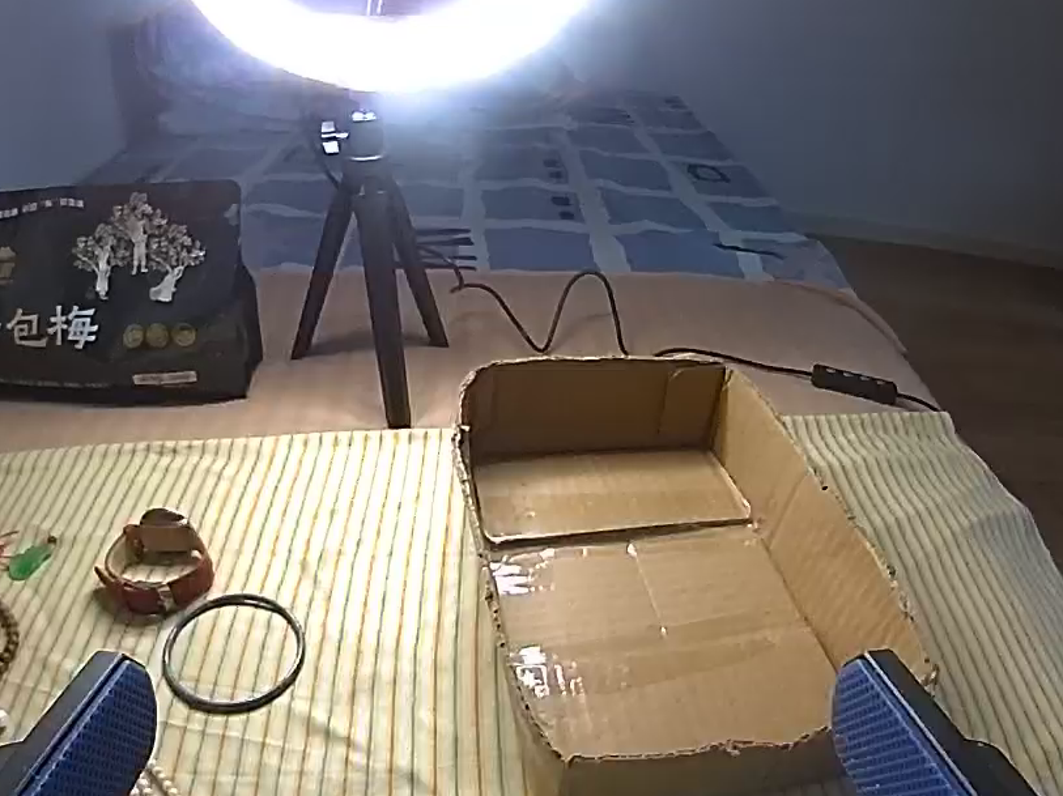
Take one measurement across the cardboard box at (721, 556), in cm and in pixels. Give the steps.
True span ~ 18.2 cm
Opposite edges: (492, 607), (855, 527)
Span in the image = sqrt((855 - 492)**2 + (607 - 527)**2) = 372 px
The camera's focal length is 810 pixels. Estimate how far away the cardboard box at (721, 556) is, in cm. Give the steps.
Distance = focal length * true span / span in the image = 810 * 18.2 / 372 = 39.6 cm
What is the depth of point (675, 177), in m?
1.08
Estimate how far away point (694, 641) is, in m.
0.37
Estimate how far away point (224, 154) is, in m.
1.09
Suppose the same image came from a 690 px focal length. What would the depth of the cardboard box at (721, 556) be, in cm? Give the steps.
Distance = focal length * true span / span in the image = 690 * 18.2 / 372 = 33.8 cm
